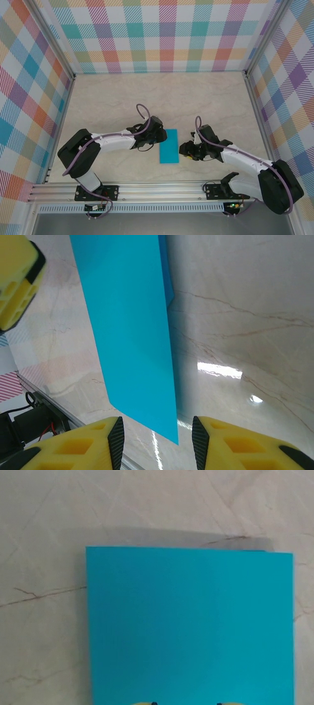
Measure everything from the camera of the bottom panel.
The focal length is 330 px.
At what distance from the camera does pixel 294,472 appear?
About 170 mm
Depth estimate for the teal sheet near 189,630, please.
About 131 mm
How far into the scene is pixel 165,702, counting from the camera?
About 128 mm
Tell me the distance between the camera and pixel 216,594.
About 134 mm
What's the distance between pixel 38,697 and the teal sheet near 189,630?
About 60 mm
distance camera pixel 145,627
About 125 mm
